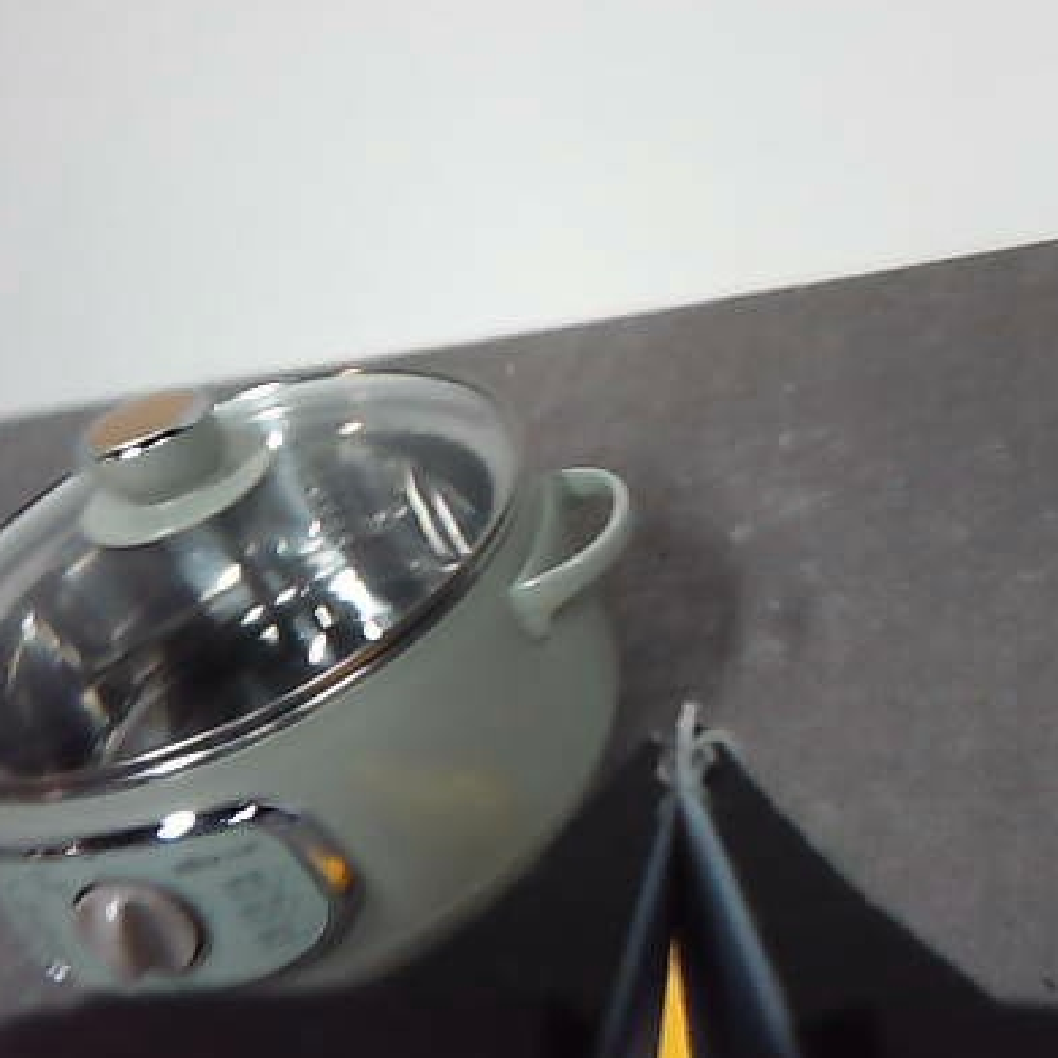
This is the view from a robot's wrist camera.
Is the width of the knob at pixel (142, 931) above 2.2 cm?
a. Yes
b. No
a.
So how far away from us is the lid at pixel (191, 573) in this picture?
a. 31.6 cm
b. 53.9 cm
b.
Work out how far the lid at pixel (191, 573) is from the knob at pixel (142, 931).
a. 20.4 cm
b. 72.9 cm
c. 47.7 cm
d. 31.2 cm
a.
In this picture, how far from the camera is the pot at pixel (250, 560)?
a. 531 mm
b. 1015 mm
a.
